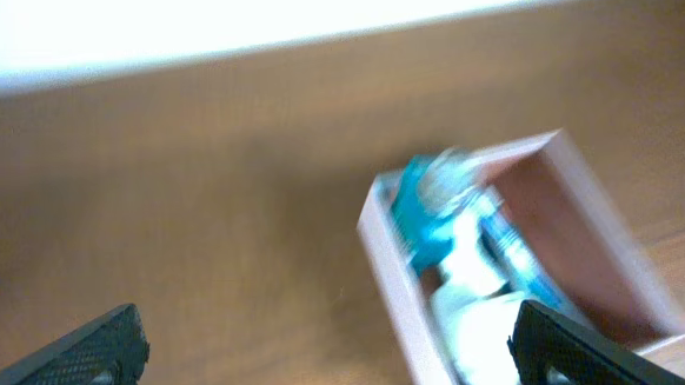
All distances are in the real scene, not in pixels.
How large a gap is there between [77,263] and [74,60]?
26.2 centimetres

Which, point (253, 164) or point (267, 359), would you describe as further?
point (253, 164)

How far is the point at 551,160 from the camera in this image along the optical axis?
14.84 inches

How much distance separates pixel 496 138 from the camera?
484mm

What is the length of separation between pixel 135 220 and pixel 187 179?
0.068 metres

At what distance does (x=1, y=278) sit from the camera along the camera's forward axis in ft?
1.172

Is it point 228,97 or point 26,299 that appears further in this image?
point 228,97

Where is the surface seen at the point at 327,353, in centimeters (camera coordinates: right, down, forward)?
(-1.4, 15.0, 35.6)

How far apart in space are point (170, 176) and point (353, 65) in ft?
0.909

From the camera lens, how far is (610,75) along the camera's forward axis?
1.816 feet

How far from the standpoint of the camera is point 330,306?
1.232 ft

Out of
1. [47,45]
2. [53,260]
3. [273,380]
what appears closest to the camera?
[273,380]

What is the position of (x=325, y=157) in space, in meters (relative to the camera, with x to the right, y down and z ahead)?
(-0.020, -0.042, 0.450)

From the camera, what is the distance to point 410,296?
31.5cm

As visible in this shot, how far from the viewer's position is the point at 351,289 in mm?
385

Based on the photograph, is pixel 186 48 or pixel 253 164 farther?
pixel 186 48

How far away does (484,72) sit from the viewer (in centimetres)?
53.4

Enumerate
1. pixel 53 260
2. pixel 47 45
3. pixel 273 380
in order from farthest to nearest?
pixel 47 45, pixel 53 260, pixel 273 380

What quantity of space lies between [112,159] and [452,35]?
485 millimetres

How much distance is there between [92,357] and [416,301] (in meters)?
0.260

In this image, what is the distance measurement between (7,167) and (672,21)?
37.74 inches

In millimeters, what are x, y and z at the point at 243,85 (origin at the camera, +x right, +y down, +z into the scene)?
(-128, -138, 487)

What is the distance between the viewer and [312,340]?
0.360m
